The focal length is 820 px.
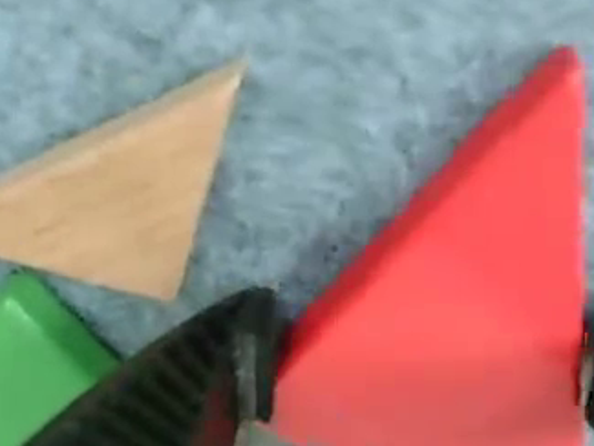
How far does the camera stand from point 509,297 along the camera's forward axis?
0.339ft

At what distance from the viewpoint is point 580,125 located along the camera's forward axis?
88 millimetres

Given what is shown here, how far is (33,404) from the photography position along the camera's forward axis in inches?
4.92

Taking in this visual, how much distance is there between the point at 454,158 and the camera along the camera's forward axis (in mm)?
102

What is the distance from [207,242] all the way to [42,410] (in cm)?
3.6

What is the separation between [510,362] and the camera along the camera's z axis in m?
0.110

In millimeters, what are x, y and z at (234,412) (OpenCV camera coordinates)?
(-8, 25, 111)

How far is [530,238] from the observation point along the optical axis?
0.098 meters

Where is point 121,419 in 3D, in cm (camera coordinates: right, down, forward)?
(-2.0, 2.2, 9.5)

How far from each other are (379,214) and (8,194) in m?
0.047

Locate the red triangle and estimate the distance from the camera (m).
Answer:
(463, 302), 0.104 m

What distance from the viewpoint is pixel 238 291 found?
0.117 metres

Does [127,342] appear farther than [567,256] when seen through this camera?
Yes

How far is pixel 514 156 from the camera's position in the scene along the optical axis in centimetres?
9.1

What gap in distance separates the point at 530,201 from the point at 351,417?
0.041m

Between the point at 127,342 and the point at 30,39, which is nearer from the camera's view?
the point at 30,39

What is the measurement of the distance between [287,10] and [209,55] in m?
0.012

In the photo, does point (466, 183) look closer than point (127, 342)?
Yes
